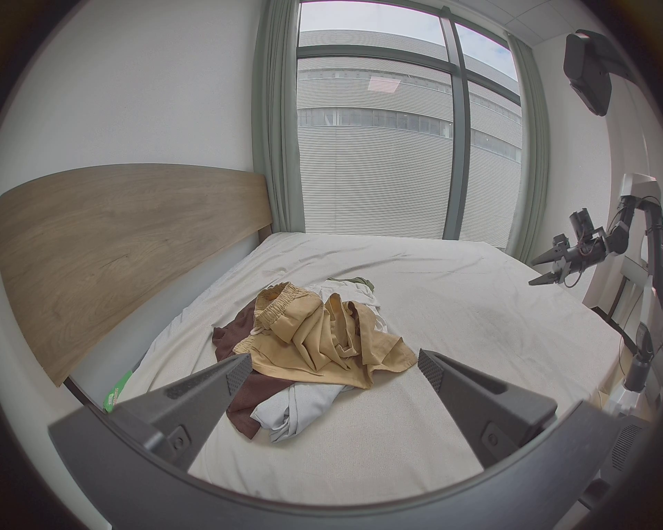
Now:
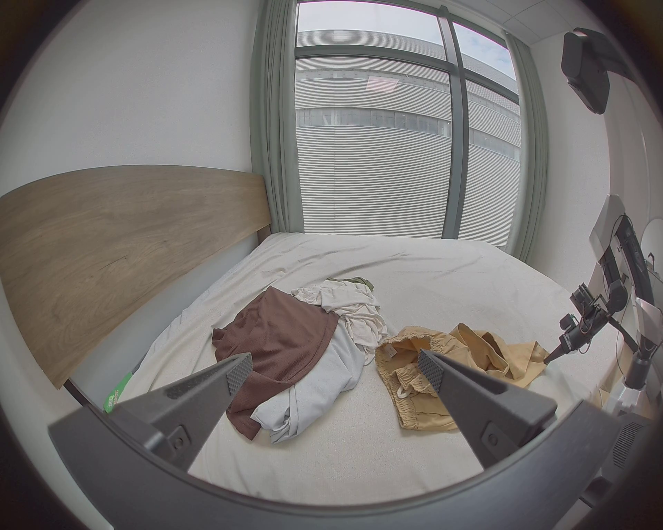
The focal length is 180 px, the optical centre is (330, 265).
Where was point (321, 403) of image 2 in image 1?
[320, 402]
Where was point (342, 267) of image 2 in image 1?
[342, 267]
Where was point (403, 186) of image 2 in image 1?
[404, 187]
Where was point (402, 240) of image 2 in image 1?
[403, 240]
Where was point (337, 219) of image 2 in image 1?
[338, 219]
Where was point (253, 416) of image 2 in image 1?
[252, 415]
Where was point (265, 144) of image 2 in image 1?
[267, 143]
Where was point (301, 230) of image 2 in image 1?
[302, 230]
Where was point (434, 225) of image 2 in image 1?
[435, 226]
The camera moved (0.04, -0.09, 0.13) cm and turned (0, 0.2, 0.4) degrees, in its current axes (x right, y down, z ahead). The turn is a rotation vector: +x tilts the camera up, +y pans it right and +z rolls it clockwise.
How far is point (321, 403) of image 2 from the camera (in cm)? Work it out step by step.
Match in image 1: (320, 402)
Lens distortion: too large to triangulate
Depth ≈ 25.8 cm
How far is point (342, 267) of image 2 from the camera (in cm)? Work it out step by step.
Match in image 1: (342, 267)
Lens distortion: small
Without the rotation = (342, 267) rotated by (0, -0.2, -0.4) degrees = (341, 267)
Disparity in x = 341 - 342 = -1 px, too small to triangulate
Depth ≈ 82.3 cm
